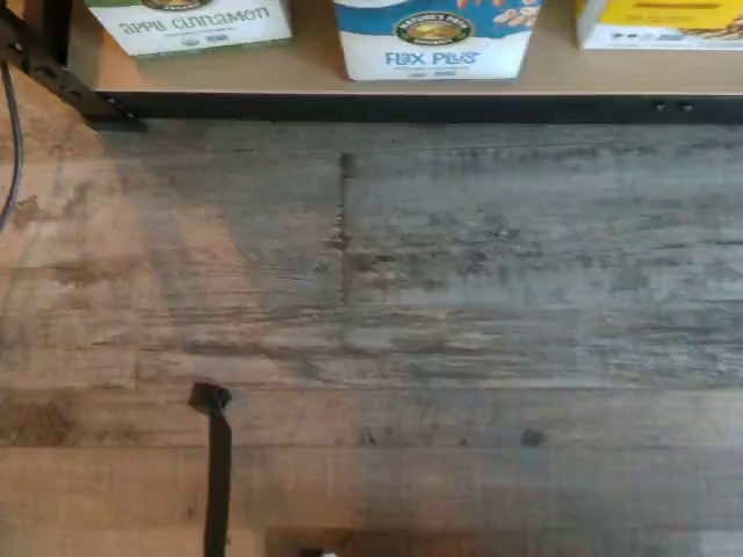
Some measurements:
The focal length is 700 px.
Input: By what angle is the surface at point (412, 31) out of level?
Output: 85°.
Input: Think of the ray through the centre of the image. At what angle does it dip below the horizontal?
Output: 83°.
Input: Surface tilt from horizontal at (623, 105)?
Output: 90°.
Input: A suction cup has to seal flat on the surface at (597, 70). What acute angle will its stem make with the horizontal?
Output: 86°.
